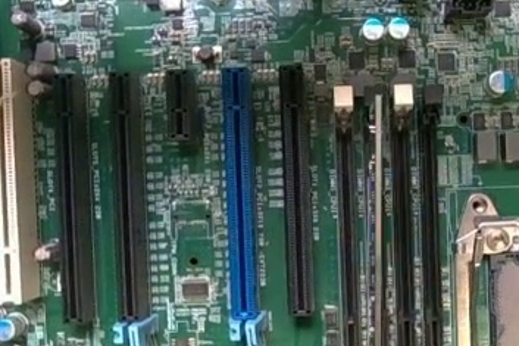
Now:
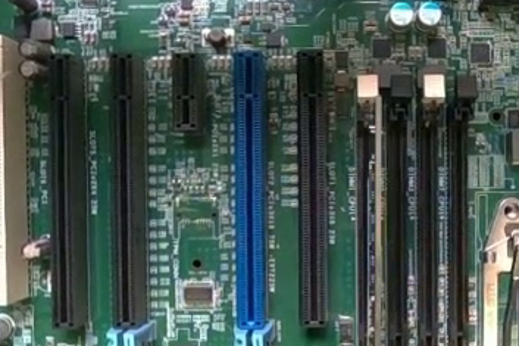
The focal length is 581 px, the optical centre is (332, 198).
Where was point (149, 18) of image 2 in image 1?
[143, 38]
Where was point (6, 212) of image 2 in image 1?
[18, 219]
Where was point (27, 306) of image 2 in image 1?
[38, 305]
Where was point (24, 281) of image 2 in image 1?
[36, 282]
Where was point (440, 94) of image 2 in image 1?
[409, 102]
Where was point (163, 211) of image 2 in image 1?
[162, 214]
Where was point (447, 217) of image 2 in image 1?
[421, 212]
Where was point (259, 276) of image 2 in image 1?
[250, 271]
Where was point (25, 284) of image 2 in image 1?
[37, 285]
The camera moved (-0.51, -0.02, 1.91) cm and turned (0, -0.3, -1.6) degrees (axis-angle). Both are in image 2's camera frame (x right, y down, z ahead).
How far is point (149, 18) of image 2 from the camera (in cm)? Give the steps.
Match in image 1: (143, 38)
Lens distortion: small
Without the rotation = (143, 38) rotated by (0, 0.3, 1.6) degrees = (151, 33)
Parallax in y = 33 - 18 = 15 px
Pixels from centre = 33 - 198 = -165 px
Depth = (focal length * move down - pixels from centre * move ahead) / parallax = (581 * (-0.02) - (-165) * 1.91) / 15 = (-11.62 - (-315.15)) / 15 = 303.53 / 15 = 20.2 cm
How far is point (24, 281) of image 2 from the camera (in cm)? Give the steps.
Match in image 1: (36, 282)
Lens distortion: small
Without the rotation = (36, 282) rotated by (0, 0.3, 1.6) degrees = (38, 274)
Parallax in x = 38 - 24 = 14 px
Pixels from centre = 38 - 332 = -294 px
Depth = (focal length * move right - pixels from centre * move ahead) / parallax = (581 * (-0.51) - (-294) * 1.91) / 14 = (-296.31 - (-561.54)) / 14 = 265.23 / 14 = 18.9 cm
